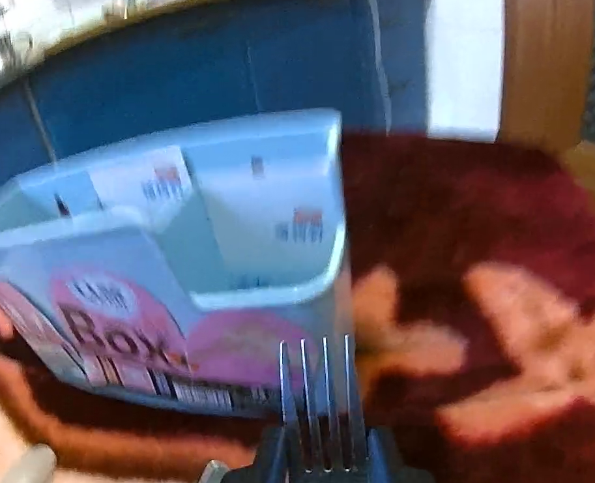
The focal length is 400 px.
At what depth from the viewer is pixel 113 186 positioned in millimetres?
182

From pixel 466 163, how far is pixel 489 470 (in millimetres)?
273

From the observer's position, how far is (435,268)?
0.734 ft

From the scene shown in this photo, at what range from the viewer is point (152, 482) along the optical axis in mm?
141

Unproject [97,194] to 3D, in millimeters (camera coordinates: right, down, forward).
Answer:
(-101, -29, 186)

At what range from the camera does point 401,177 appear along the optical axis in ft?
1.045

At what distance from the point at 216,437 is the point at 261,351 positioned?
0.054 meters

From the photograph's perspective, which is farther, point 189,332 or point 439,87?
point 439,87

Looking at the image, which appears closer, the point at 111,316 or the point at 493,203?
the point at 111,316

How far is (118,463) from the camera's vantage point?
150mm

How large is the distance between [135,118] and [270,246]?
2.223 ft

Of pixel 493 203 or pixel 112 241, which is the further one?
pixel 493 203

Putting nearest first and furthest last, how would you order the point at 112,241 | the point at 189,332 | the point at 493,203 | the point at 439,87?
1. the point at 112,241
2. the point at 189,332
3. the point at 493,203
4. the point at 439,87

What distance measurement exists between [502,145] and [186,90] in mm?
644

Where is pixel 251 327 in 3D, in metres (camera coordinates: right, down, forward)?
(-0.016, 0.029, 0.132)

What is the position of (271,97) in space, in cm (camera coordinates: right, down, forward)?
(-6.7, -35.9, 94.4)

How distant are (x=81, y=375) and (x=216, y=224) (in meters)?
0.108

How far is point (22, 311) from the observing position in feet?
0.522

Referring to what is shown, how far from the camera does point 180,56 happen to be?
0.743 metres

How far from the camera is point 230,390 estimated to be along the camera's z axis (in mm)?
158

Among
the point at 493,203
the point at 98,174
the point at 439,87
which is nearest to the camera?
the point at 98,174

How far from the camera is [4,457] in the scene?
0.157 metres

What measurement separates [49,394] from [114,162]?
0.139 metres
